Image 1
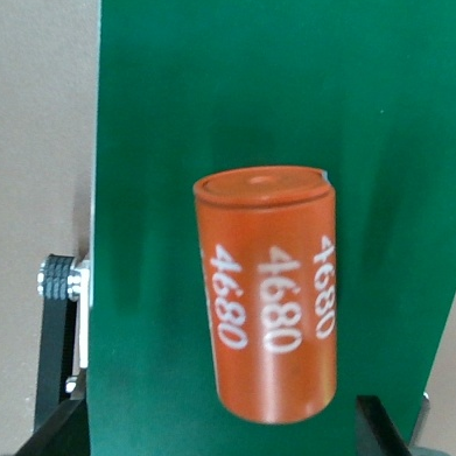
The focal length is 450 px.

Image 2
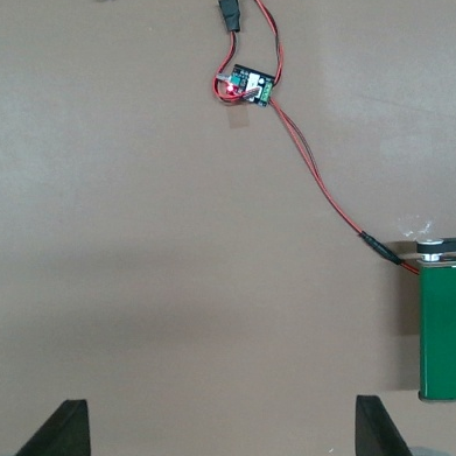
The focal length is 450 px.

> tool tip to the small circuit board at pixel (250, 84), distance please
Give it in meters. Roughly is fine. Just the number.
0.42
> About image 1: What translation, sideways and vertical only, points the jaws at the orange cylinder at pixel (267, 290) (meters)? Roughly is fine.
0.01 to the right and 0.05 up
